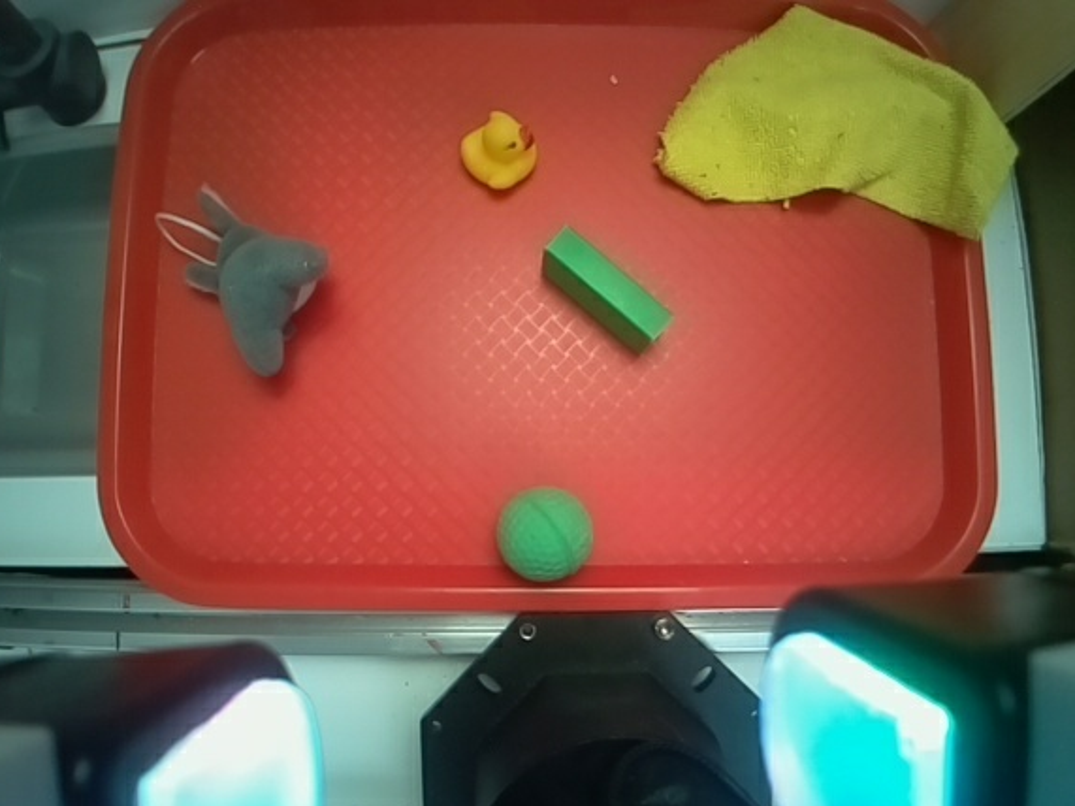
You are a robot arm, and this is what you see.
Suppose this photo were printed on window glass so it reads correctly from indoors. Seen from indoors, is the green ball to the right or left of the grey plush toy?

Right.

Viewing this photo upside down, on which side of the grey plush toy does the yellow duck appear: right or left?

Left.

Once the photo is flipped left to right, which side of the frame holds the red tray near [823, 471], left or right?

Left.

